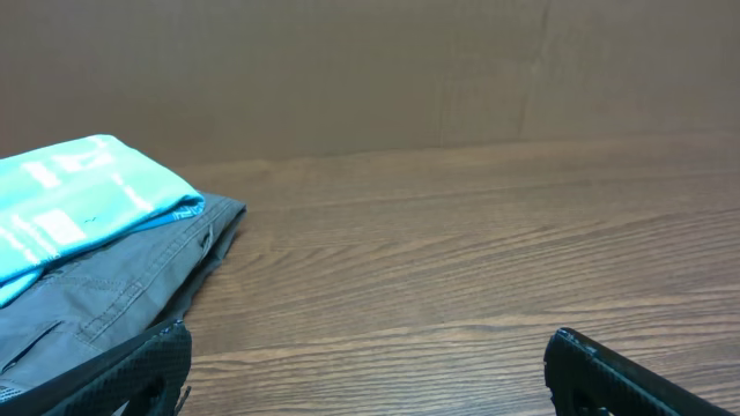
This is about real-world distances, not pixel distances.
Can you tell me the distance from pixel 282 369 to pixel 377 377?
0.235 ft

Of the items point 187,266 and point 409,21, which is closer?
point 187,266

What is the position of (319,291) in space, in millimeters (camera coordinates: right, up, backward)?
(-48, -77, -351)

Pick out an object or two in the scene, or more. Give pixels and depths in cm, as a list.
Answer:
- grey garment [117, 290]: 26.3 cm
- T-shirt [69, 208]: 30.7 cm

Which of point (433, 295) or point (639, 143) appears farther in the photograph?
point (639, 143)

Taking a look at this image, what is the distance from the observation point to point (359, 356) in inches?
11.44

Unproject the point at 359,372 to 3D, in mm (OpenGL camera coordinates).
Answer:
(-9, -122, -279)

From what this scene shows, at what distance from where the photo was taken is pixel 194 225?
13.25 inches

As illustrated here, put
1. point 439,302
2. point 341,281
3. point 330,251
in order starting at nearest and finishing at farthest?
point 439,302, point 341,281, point 330,251

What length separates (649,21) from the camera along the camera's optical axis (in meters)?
0.58

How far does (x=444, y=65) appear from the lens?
0.57 metres

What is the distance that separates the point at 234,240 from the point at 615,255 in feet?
1.35

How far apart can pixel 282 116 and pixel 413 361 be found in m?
0.42

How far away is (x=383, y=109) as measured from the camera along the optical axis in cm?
59.3

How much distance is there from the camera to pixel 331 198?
0.50 metres

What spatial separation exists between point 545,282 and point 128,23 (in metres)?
0.58

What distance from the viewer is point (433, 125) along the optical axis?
62.2cm

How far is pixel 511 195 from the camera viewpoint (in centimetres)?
50.2
